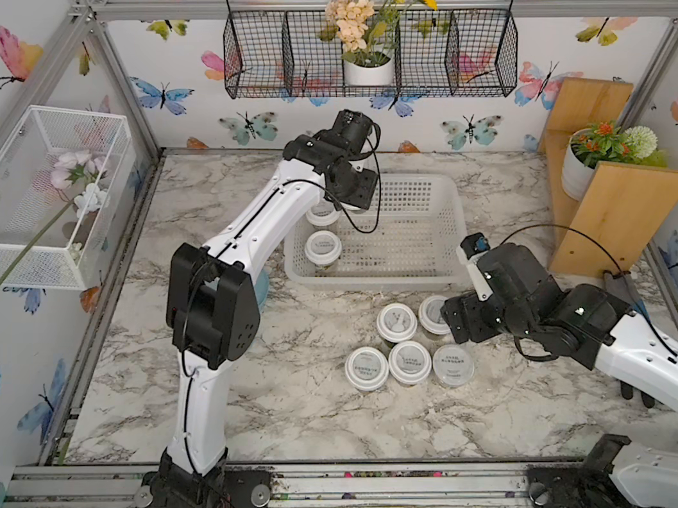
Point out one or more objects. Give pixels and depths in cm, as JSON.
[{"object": "yogurt cup", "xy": [395, 322], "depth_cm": 87.1}, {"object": "aluminium base rail", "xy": [359, 498], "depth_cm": 76.3}, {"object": "white pot green plant", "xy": [586, 147], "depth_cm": 94.3}, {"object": "white pot beige flowers", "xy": [365, 29], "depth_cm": 83.8}, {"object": "yogurt cup without cap", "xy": [453, 365], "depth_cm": 83.8}, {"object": "pink artificial flower stem", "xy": [78, 177], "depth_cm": 76.6}]
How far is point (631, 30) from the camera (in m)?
1.013
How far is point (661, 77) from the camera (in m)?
1.071
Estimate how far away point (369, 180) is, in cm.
82.7
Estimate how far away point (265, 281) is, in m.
0.977
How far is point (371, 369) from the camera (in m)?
0.817
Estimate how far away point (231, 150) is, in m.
1.267
